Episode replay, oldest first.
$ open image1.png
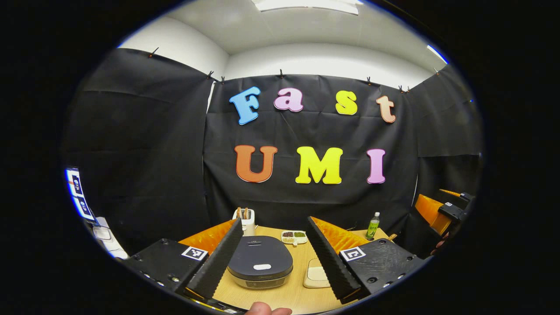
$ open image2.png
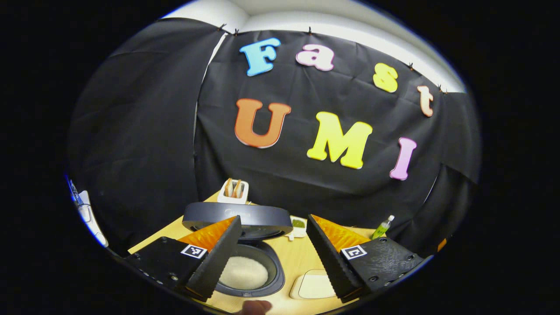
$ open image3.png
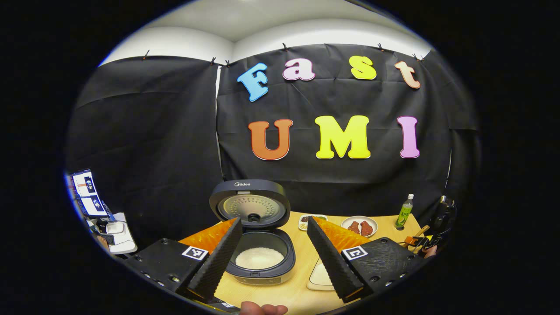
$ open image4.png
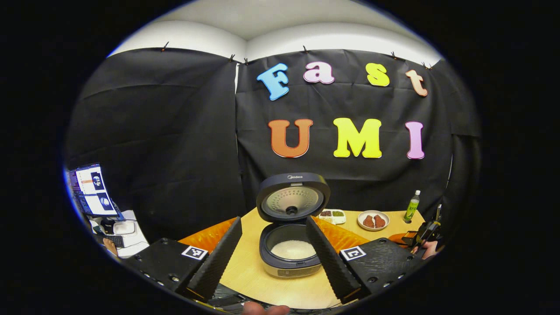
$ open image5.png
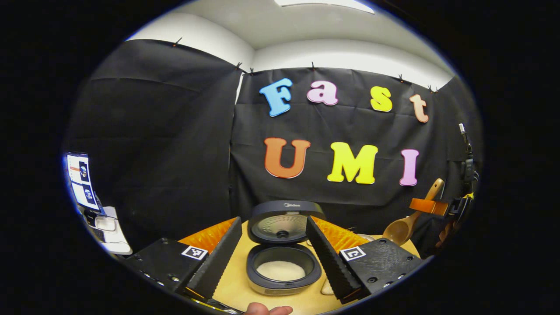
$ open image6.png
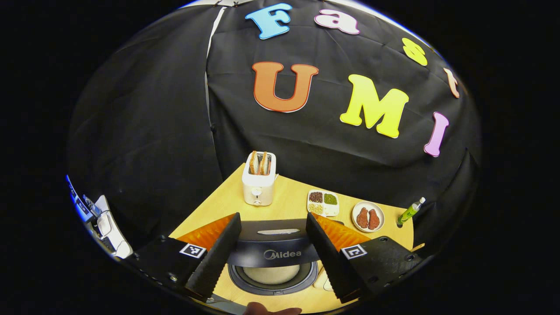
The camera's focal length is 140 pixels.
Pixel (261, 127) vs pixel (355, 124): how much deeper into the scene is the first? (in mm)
149 millimetres
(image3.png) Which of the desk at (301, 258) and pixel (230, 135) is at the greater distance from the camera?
pixel (230, 135)
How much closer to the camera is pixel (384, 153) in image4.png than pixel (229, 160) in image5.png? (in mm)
287 millimetres
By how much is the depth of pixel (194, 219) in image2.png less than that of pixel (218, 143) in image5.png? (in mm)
768 millimetres
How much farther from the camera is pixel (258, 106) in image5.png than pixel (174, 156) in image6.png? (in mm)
380 millimetres
